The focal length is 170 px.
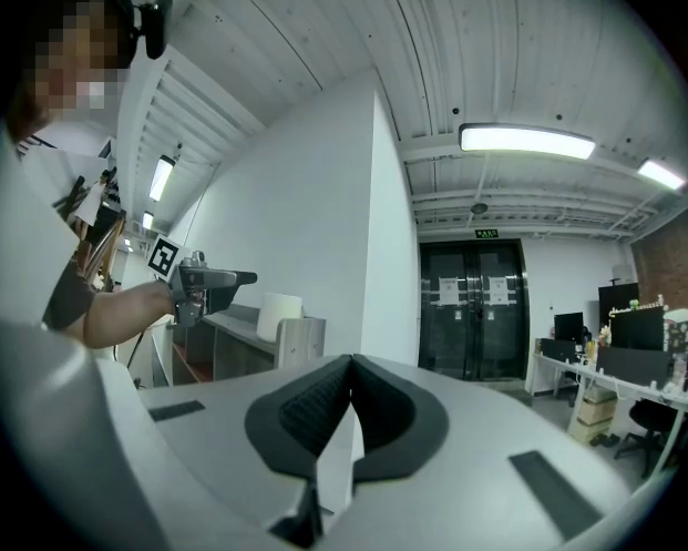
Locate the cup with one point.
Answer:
[279, 315]

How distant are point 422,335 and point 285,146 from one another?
3.018 m

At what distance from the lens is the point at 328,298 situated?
383 millimetres

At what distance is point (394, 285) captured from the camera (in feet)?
2.047

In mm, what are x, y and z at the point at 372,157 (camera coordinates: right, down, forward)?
(84, -352, 432)

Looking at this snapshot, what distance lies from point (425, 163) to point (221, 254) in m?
1.975

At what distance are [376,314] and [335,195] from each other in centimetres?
34.7

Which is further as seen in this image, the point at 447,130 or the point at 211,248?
the point at 447,130

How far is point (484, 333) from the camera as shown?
2.121m

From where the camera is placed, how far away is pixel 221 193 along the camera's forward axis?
41.37 inches

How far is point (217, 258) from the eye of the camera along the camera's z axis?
2.484ft

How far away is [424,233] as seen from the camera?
243.4 cm

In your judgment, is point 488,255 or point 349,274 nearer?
point 349,274

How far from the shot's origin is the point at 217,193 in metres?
1.111

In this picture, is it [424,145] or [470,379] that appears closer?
[424,145]

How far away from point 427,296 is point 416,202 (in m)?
1.615

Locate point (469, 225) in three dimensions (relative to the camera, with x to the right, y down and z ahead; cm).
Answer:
(182.4, -72.5, 202.0)

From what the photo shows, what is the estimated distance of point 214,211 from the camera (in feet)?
3.312
